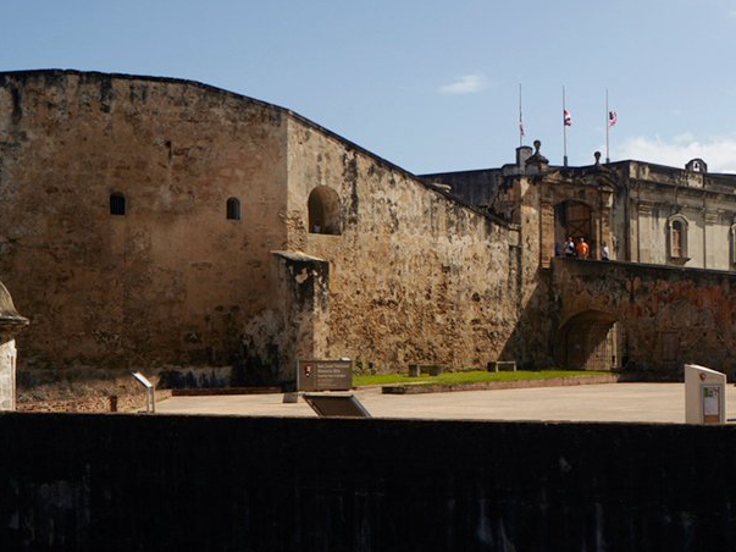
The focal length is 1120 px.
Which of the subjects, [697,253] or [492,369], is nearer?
[492,369]

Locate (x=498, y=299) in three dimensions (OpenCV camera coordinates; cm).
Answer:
(359, 65, 3072)

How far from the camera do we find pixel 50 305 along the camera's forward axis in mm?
23798

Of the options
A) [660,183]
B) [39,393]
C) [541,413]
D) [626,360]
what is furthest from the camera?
[660,183]

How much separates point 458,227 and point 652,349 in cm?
607

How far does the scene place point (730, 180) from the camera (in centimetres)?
4747

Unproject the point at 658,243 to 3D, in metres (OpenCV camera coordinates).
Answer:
(11.37, -1.28, 43.20)

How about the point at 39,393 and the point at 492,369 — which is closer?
the point at 39,393

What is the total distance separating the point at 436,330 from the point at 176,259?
7289mm

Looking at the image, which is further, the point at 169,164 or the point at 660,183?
the point at 660,183

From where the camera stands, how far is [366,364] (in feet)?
89.1

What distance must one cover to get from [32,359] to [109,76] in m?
6.12

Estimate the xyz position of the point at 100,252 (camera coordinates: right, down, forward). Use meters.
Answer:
(-5.56, -0.49, 24.40)

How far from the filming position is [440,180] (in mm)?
45849

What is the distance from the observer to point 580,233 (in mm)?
36608

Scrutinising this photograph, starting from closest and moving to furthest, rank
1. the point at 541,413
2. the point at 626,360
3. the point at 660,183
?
1. the point at 541,413
2. the point at 626,360
3. the point at 660,183

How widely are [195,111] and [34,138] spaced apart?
11.2 feet

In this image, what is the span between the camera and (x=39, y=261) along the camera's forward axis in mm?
23803

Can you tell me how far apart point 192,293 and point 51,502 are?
1104 cm

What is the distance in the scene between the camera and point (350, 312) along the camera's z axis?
88.4ft

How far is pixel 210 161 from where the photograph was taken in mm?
25341

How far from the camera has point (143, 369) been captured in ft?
80.0

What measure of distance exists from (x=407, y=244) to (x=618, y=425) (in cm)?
1943
